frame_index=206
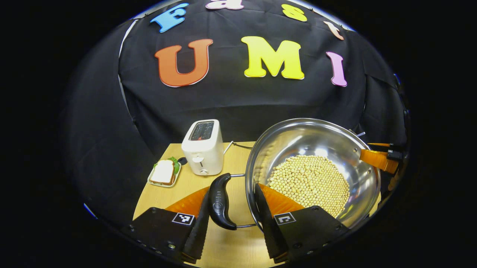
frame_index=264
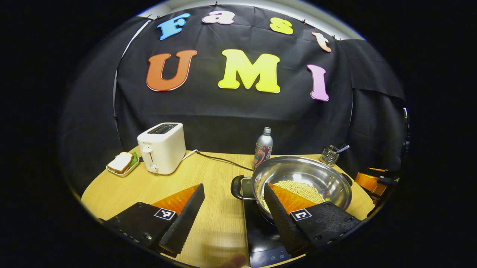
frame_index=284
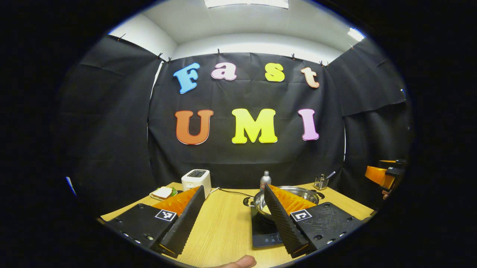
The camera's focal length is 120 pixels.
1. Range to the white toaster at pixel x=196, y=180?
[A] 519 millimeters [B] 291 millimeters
[A] 519 millimeters
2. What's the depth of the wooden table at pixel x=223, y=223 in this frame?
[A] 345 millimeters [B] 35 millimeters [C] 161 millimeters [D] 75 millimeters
[A] 345 millimeters
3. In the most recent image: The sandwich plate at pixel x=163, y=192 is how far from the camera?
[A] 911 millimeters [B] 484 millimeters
[B] 484 millimeters
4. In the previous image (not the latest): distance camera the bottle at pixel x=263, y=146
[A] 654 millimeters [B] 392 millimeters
[B] 392 millimeters
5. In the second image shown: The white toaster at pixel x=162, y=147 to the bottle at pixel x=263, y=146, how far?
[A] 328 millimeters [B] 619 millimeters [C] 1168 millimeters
[A] 328 millimeters
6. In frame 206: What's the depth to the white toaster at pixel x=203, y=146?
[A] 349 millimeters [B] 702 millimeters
[A] 349 millimeters
